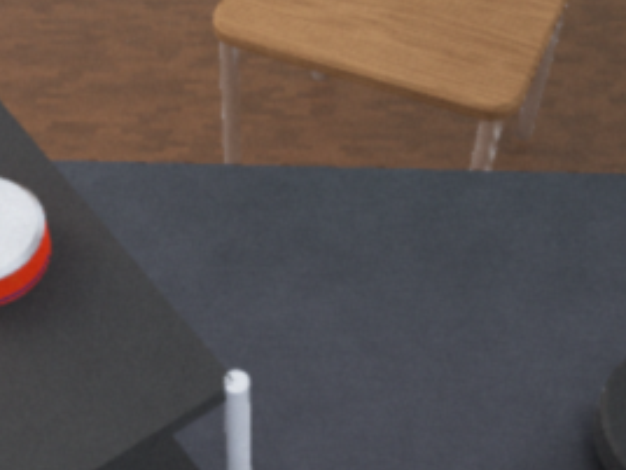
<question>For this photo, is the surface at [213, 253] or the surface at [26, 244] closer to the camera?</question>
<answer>Pretty sure it's the surface at [26, 244].</answer>
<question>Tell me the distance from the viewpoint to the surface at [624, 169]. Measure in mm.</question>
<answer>Estimated at 2236 millimeters.</answer>
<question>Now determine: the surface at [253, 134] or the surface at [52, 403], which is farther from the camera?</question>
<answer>The surface at [253, 134], I'd say.</answer>
